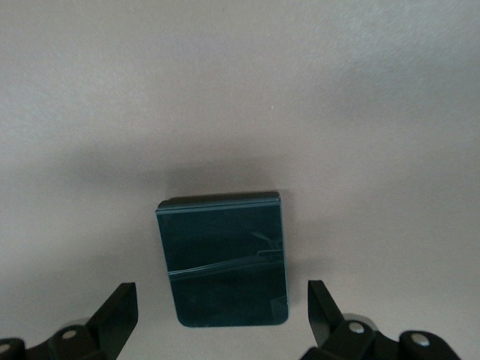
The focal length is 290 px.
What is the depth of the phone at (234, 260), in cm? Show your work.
True size ≈ 6.7 cm
Endpoints: (167, 265), (283, 257)
Apparent size = sqrt((283 - 167)^2 + (265 - 257)^2) = 116 px
Distance = focal length * true size / apparent size = 290 * 6.7 / 116 = 16.8 cm
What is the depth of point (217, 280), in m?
0.167
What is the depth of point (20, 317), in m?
0.208
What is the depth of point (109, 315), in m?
0.119
